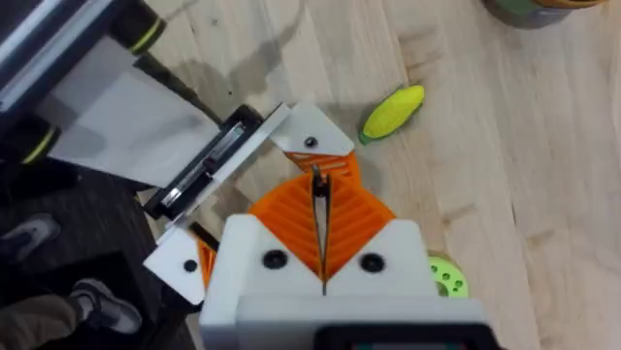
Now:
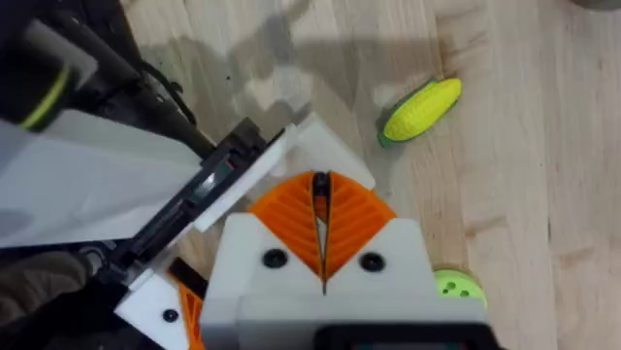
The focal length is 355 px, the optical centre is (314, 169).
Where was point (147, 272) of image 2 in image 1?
[171, 230]
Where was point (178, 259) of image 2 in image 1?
[195, 222]
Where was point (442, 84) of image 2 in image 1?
[408, 90]
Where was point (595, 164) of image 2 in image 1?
[543, 154]
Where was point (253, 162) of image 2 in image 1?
[257, 128]
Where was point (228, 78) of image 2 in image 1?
[230, 93]
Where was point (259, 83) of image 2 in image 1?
[256, 96]
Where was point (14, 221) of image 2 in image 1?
[99, 141]
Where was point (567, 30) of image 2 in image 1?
[504, 45]
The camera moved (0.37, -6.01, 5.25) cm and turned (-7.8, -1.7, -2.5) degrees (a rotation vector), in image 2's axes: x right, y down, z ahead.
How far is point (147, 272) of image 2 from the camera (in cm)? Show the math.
In image 1: (171, 230)
Lens distortion: small
With the camera's turn undone = (171, 230) rotated by (7.8, 1.7, 2.5) degrees = (183, 175)
Shift in y = 175 - 272 = -97 px
Pixels from centre = 175 - 169 = 6 px
Depth = (focal length × move down - pixels from centre × move ahead) / shift = (355 × (-6.01) - 6 × 5.25) / (-97) = (-2133.55 - 31.5) / (-97) = -2165.05 / (-97) = 22.3 cm
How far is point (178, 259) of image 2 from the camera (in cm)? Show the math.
In image 1: (195, 222)
Lens distortion: small
With the camera's turn undone = (195, 222) rotated by (7.8, 1.7, 2.5) degrees = (207, 168)
Shift in y = 168 - 259 = -91 px
Pixels from centre = 168 - 169 = -1 px
Depth = (focal length × move down - pixels from centre × move ahead) / shift = (355 × (-6.01) - (-1) × 5.25) / (-91) = (-2133.55 - (-5.25)) / (-91) = -2128.3 / (-91) = 23.4 cm
